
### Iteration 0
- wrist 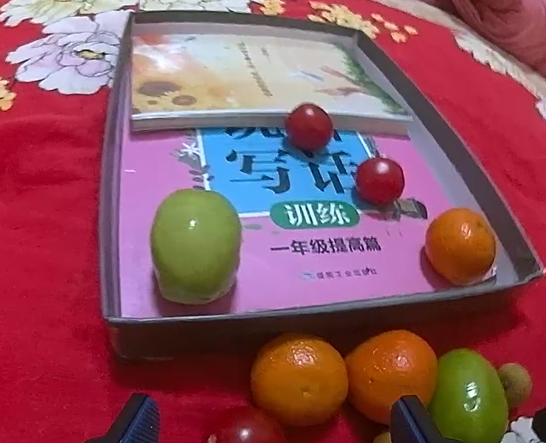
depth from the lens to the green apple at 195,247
Roughly 0.147 m.

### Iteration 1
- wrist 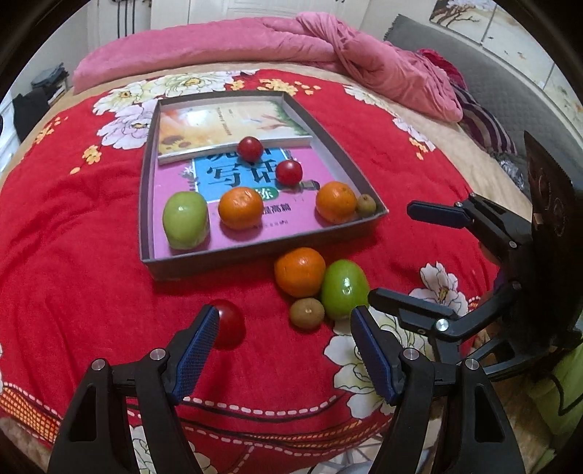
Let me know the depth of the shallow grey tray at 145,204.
Roughly 0.171 m.
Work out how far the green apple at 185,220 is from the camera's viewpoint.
0.153 m from the camera.
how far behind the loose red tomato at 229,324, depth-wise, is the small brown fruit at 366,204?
Something like 0.065 m.
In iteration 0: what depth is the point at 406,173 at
I'd say 0.265 m.
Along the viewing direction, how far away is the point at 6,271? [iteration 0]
0.162 m from the camera.
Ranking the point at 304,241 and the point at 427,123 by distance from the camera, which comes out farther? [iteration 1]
Probably the point at 427,123.
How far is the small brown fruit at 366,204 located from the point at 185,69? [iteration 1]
Close to 0.632 m.
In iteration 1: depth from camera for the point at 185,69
About 0.432 m.
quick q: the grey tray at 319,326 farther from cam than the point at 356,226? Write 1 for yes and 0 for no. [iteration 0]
0
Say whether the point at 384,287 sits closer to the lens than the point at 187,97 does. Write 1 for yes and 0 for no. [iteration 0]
1
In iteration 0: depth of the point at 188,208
That's 0.155 m.
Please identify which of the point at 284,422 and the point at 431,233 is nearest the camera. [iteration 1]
The point at 284,422, by the look of it.
